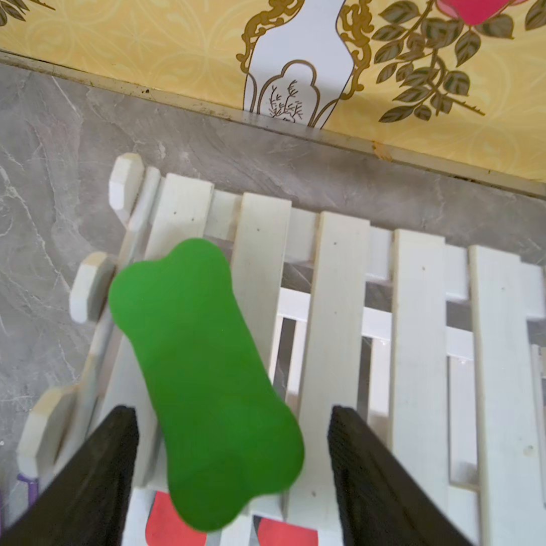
Question: What is the two-direction offset between the gripper axis and the green eraser located at <191, 360>?
Answer: 1.1 centimeters to the left, then 1.3 centimeters up

Question: Range to the green eraser located at <191, 360>?
Answer: 9.9 centimeters

